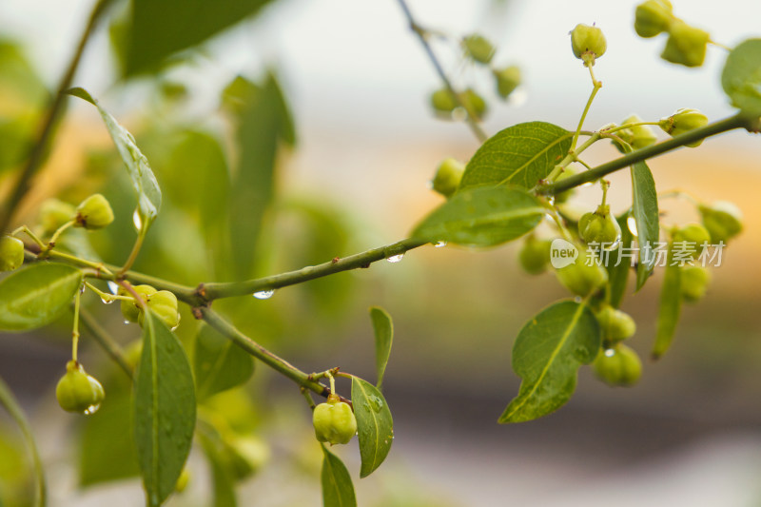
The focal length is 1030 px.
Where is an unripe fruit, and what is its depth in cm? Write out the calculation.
Pixel: (79, 390)
Edges: (66, 365), (93, 412)
Size in pixels = √((93 − 66)² + (412 − 365)²) = 54 px
Actual size ≈ 1.1 cm
Depth = focal length × actual size / size in pixels = 1030 × 1.1 / 54 = 21.0 cm
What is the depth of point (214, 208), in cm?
31.4
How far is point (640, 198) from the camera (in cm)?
19.8
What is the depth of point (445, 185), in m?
0.233
